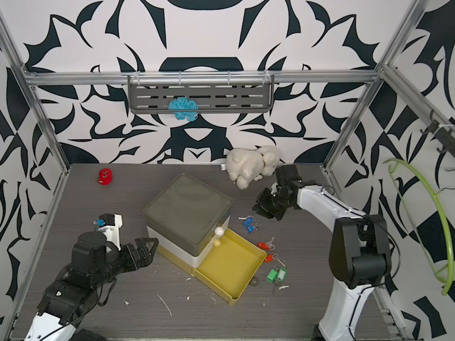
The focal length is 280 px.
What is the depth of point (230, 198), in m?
0.84
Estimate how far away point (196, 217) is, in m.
0.80
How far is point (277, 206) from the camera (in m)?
0.85
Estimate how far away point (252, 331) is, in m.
0.81
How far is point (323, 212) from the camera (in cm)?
63.2
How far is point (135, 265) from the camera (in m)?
0.64
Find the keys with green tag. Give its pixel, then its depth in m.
(273, 273), 0.914 m
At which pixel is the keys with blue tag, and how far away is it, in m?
(247, 221), 1.049 m
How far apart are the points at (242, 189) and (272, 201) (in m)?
0.27
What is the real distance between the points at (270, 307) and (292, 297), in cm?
8.1
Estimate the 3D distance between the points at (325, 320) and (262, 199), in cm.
37.6
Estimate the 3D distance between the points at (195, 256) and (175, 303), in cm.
17.6
